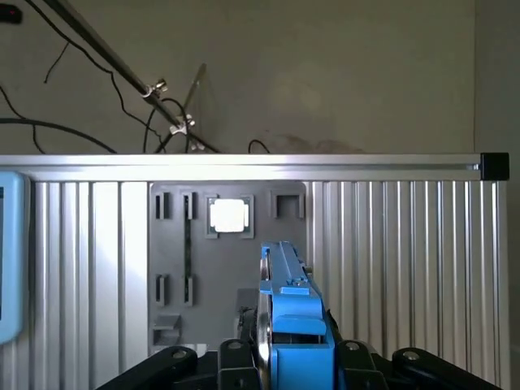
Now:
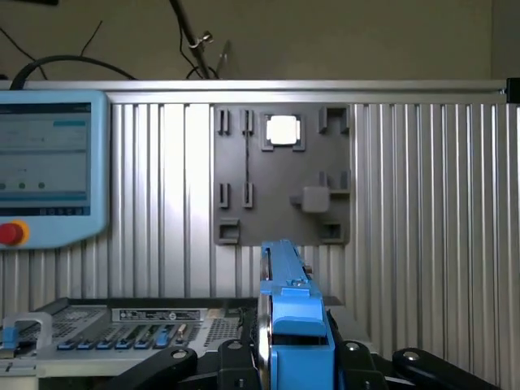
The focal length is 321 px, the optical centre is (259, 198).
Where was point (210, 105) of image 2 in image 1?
[147, 183]
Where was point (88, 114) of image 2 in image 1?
[1, 199]
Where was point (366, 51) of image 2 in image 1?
[347, 76]
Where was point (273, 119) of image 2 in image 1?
[217, 204]
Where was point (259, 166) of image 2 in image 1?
[202, 256]
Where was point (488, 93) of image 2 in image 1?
[461, 168]
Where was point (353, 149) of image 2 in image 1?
[311, 233]
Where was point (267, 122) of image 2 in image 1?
[211, 206]
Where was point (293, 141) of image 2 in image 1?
[240, 229]
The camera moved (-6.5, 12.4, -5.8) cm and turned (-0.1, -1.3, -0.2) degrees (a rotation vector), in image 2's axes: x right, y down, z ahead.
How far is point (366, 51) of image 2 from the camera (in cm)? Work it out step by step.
Match in image 1: (347, 76)
Lens distortion: small
With the camera's turn undone = (347, 76) rotated by (0.1, 1.3, 0.2) degrees = (355, 75)
Shift in y = 75 − 51 = 24 px
Pixels from centre = 75 − 198 = -123 px
Depth = (focal length × move down − pixels from centre × move ahead) ÷ shift = (321 × 12.4 − (-123) × (-5.8)) ÷ 24 = (3980.4 − 713.4) ÷ 24 = 3267 ÷ 24 = 136.1 cm
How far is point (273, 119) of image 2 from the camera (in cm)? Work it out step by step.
Match in image 1: (217, 204)
Lens distortion: small
With the camera's turn undone = (217, 204) rotated by (0.1, 1.3, 0.2) degrees = (224, 203)
Shift in y = 203 − 119 = 84 px
Pixels from centre = 203 − 198 = 5 px
Depth = (focal length × move down − pixels from centre × move ahead) ÷ shift = (321 × 12.4 − 5 × (-5.8)) ÷ 84 = (3980.4 − (-29)) ÷ 84 = 4009.4 ÷ 84 = 47.7 cm
